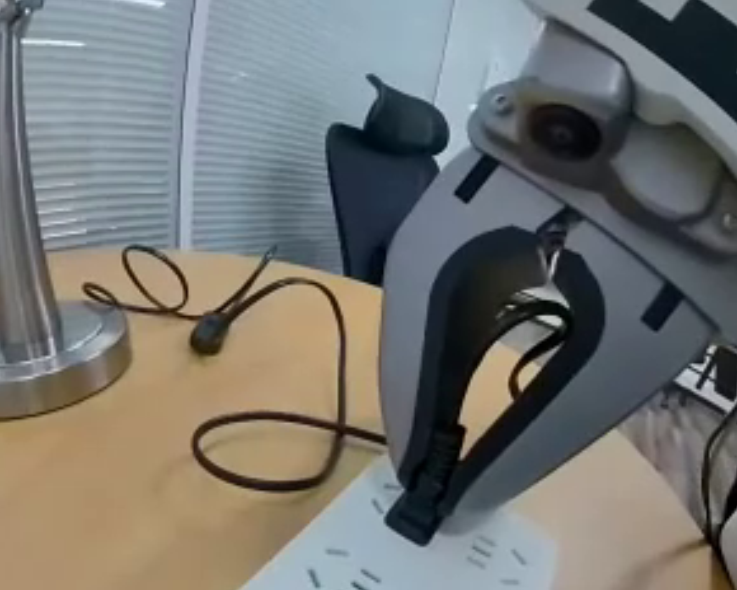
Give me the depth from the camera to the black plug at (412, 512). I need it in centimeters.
11.6 centimeters from the camera.

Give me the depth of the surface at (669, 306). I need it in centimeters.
8.9 centimeters from the camera.

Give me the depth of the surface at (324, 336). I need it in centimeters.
36.4 centimeters from the camera.

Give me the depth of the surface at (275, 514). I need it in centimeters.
14.3 centimeters from the camera.

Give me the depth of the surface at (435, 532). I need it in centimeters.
11.5 centimeters from the camera.

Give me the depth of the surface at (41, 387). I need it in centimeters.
17.5 centimeters from the camera.

